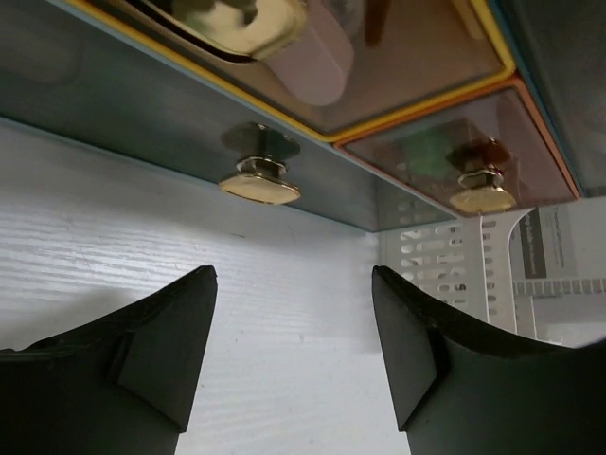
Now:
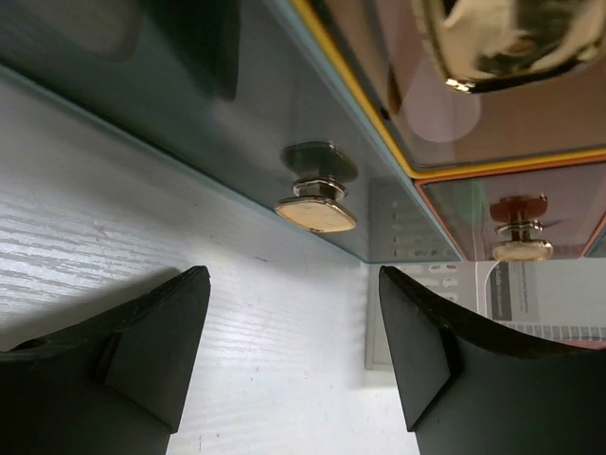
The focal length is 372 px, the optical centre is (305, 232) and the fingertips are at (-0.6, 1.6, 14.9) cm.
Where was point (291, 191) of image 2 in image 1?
[234, 170]
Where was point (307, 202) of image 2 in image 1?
[244, 177]
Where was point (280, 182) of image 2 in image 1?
[227, 163]
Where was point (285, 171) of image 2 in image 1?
[230, 153]
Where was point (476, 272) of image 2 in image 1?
[481, 229]
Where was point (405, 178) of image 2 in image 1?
[323, 144]
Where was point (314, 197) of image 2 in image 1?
[249, 172]
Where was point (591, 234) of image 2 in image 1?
[560, 174]
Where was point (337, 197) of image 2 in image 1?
[280, 171]
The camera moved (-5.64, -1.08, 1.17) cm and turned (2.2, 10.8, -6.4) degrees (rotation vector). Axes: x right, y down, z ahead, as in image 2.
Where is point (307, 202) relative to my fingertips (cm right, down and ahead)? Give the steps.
Match in image 1: (244, 177)
Lens distortion: small
With the camera's turn undone = (244, 177) rotated by (-2.2, -10.8, 6.4) degrees = (176, 178)
Shift in x = 176 − 307 = -131 px
Pixels from centre = 176 − 305 = -129 px
Depth = (focal length × move right − pixels from centre × move ahead) ÷ shift = (372 × (-5.64) − (-129) × 1.17) ÷ (-131) = (-2098.08 − (-150.93)) ÷ (-131) = -1947.15 ÷ (-131) = 14.9 cm
Right of the camera = (x − centre x) × depth ÷ focal length = (307 − 305) × 14.9 ÷ 372 = 0.1 cm
Down from the camera = (y − centre y) × depth ÷ focal length = (202 − 232) × 14.9 ÷ 372 = -1.2 cm
Offset = (right, down, depth) − fingertips = (0.1, -1.2, 14.9) − (-0.6, 1.6, 14.9) = (0.7, -2.8, 0.0) cm
Is that point where the fingertips would close? no
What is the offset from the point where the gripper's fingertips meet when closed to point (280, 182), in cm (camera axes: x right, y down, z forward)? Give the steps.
Match in image 1: (227, 163)
Lens distortion: small
With the camera's turn undone = (227, 163) rotated by (-2.2, -10.8, 6.4) degrees = (159, 161)
Shift in x = 159 − 280 = -121 px
Pixels from centre = 159 − 305 = -146 px
Depth = (focal length × move right − pixels from centre × move ahead) ÷ shift = (372 × (-5.64) − (-146) × 1.17) ÷ (-121) = (-2098.08 − (-170.82)) ÷ (-121) = -1927.26 ÷ (-121) = 15.9 cm
Right of the camera = (x − centre x) × depth ÷ focal length = (280 − 305) × 15.9 ÷ 372 = -1.1 cm
Down from the camera = (y − centre y) × depth ÷ focal length = (182 − 232) × 15.9 ÷ 372 = -2.1 cm
Offset = (right, down, depth) − fingertips = (-1.1, -2.1, 15.9) − (-0.6, 1.6, 14.9) = (-0.5, -3.7, 1.0) cm
Is that point where the fingertips would close? no
